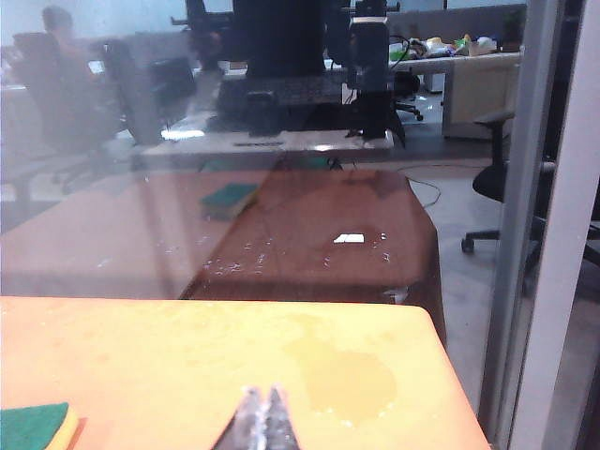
In this picture, how far from the camera is the faint darker blotch at column 341, row 375? Reply in plain English.
39.8cm, roughly.

How far away from the viewer does pixel column 36, row 358 sit? Reply in plain English.
It's about 44.6cm away.

What depth would a depth sensor at the camera report for the sponge at column 37, row 427? Reply in plain English.
Its depth is about 32.9cm.

Going by depth from the camera, is pixel column 126, row 429 the nearer one relative to pixel column 537, row 92? (yes/no)
Yes.

Which would the camera see as farther away: pixel column 408, row 330 or pixel column 231, row 409? Reply in plain English.
Pixel column 408, row 330 is further.

Who is nearer to the camera, pixel column 437, row 354 or pixel column 305, row 304? Reply in plain English.
The nearer one is pixel column 437, row 354.

